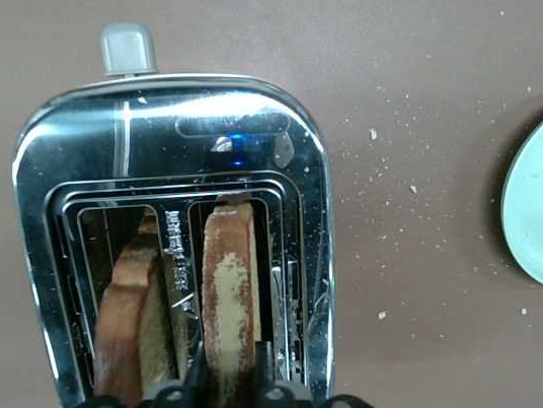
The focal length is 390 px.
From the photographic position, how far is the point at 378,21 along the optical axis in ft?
1.099

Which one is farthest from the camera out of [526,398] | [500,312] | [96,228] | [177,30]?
[526,398]

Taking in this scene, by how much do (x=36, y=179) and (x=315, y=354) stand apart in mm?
158

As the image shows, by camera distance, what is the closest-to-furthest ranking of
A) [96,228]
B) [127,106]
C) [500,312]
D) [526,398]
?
[127,106]
[96,228]
[500,312]
[526,398]

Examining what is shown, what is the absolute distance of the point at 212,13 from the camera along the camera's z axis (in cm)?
32.5

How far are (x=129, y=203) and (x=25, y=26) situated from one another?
24.6 cm

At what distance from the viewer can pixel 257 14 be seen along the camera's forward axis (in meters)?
0.327

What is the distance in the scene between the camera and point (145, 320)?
0.541ft

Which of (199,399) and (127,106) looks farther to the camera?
(127,106)

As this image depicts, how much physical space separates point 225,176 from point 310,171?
0.038 metres

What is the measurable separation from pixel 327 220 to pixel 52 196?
12.6cm

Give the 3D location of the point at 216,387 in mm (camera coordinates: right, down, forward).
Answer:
(-20, 67, 141)

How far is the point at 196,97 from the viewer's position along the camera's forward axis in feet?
0.543

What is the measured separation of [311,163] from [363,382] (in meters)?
0.339

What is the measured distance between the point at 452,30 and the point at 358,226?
18.7 cm

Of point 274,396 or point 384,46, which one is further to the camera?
point 384,46

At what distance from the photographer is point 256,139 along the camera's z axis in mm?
171

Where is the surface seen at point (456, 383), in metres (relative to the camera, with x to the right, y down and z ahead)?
(0.205, 0.199, 0.434)

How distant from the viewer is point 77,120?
16.3cm

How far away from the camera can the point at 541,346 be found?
42.8cm

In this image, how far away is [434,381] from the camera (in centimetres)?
43.2

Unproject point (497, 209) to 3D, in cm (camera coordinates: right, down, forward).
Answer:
(21.8, 0.6, 38.3)

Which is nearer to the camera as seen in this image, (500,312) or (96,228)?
(96,228)
